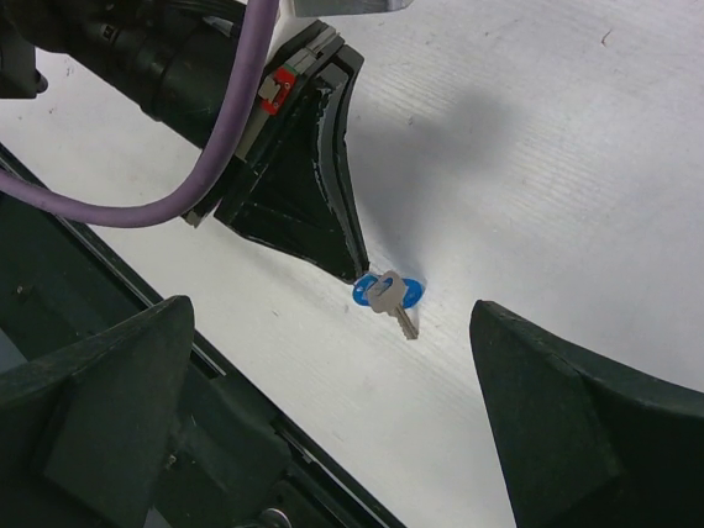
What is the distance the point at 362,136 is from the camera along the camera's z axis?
1.072 ft

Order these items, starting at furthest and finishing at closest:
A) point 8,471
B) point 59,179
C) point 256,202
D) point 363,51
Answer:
1. point 59,179
2. point 363,51
3. point 256,202
4. point 8,471

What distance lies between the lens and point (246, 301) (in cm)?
36.8

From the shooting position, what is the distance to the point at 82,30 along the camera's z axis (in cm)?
18.9

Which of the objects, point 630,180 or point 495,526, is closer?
point 630,180

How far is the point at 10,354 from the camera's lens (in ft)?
1.610

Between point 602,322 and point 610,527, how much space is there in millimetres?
215

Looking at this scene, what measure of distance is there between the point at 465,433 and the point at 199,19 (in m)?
0.267

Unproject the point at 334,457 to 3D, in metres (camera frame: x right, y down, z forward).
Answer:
(-0.012, 0.134, 0.340)

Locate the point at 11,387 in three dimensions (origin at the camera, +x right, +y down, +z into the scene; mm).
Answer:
(-57, 21, 80)

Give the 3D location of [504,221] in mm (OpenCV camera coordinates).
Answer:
(91, -25, 290)

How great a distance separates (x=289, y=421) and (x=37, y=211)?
334 mm

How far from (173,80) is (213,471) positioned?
305 millimetres

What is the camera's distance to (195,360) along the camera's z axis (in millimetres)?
394

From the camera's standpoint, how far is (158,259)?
405 millimetres

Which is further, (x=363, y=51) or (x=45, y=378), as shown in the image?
(x=363, y=51)

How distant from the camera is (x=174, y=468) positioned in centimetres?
39.8

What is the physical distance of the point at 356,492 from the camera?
1.098 feet

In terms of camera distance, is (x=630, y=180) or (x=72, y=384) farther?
(x=630, y=180)

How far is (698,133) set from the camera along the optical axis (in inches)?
9.84

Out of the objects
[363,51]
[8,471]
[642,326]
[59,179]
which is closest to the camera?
[8,471]

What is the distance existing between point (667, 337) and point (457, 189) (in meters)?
0.138

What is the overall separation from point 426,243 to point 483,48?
0.124 m
